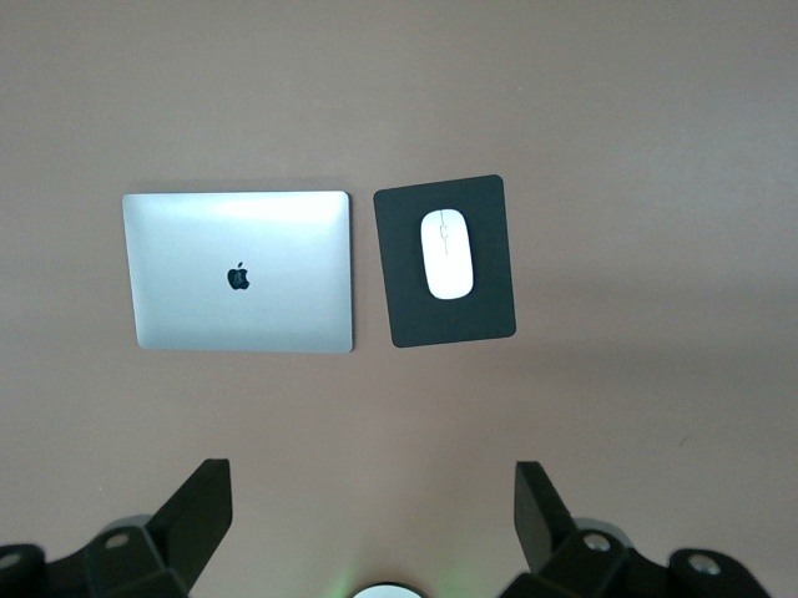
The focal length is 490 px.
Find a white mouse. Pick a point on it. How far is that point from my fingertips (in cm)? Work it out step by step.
Where the fingertips would meet: pixel (372, 486), depth: about 16.4 cm
White mouse: pixel (444, 231), depth: about 60.1 cm
Ahead = object depth - fingertip depth = 60.1 - 16.4 = 43.7 cm
Right of the fingertips: about 6.2 cm
Down from the fingertips: about -15.3 cm
Straight-line distance = sqrt(ahead^2 + right^2 + down^2) = sqrt(43.7^2 + 6.2^2 + (-15.3)^2) = 46.7 cm
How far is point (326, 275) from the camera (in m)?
0.631
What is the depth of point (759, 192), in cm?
58.1
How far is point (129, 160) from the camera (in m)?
0.633
